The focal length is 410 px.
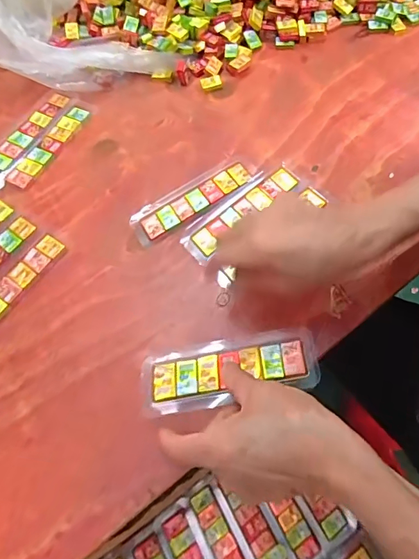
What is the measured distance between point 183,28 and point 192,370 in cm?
41.4

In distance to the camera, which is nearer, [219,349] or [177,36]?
[219,349]

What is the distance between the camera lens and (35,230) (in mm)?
451

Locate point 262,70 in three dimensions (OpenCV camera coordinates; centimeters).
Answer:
(6.8, -26.8, 48.0)

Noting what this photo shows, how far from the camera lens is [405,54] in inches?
17.63

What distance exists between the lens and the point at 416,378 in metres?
0.50

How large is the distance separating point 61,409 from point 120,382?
0.05 meters

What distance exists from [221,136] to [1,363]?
30.1 cm

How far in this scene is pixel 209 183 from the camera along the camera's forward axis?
426 mm

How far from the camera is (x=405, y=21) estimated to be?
1.510 feet

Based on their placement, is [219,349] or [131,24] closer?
[219,349]

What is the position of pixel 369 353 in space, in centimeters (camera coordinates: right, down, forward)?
(20.6, 8.9, 52.9)

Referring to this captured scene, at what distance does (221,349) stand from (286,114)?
274mm

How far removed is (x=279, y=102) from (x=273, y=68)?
0.06 metres

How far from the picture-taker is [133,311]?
40.6 centimetres

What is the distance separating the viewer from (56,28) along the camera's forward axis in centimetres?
57.0

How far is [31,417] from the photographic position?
1.277 ft

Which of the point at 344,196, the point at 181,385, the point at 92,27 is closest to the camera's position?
the point at 181,385

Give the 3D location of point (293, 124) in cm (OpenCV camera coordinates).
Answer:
(9.7, -17.9, 43.9)

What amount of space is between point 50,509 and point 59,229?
0.23 meters

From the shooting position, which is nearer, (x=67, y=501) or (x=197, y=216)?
(x=67, y=501)

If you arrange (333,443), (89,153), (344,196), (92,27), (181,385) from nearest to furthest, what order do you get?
(333,443) < (181,385) < (344,196) < (89,153) < (92,27)

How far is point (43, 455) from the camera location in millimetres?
377
